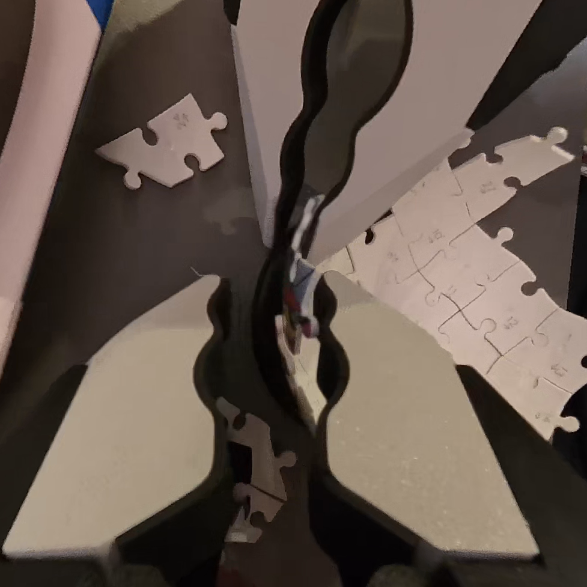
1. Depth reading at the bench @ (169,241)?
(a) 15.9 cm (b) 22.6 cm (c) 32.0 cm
a
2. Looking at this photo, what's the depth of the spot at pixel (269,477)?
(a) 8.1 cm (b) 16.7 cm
b
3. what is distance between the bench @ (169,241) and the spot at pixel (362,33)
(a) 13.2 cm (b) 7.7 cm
a
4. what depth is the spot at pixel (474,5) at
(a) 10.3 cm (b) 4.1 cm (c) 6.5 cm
a
